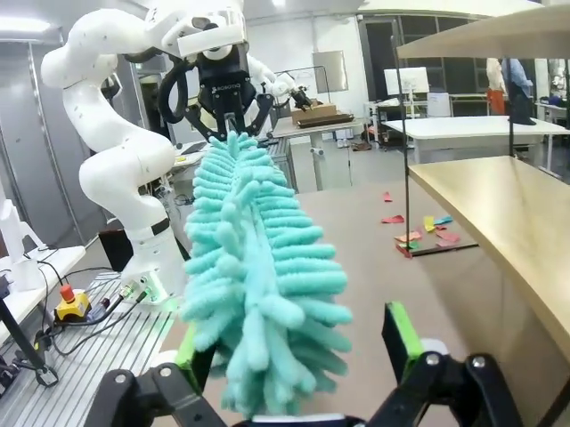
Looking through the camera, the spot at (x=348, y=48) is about 576.5 centimetres away.
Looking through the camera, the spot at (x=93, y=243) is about 377.6 centimetres away.
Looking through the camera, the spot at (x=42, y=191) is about 320.7 centimetres away.
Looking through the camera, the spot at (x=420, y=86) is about 485.6 centimetres away.
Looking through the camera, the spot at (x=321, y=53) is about 570.9 centimetres away.
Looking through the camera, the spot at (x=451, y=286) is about 43.6 centimetres away.
